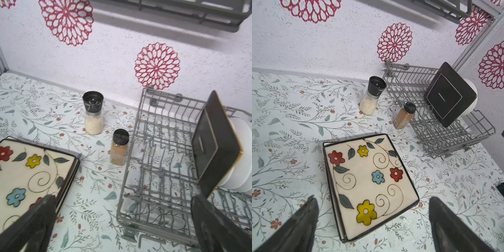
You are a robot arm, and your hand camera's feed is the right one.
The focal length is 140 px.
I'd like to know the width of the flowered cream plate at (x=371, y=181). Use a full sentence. The real width of the flowered cream plate at (x=371, y=181) is roughly 0.219 m.
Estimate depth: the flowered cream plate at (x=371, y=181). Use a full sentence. The distance between the lens and the flowered cream plate at (x=371, y=181) is 0.374 m.
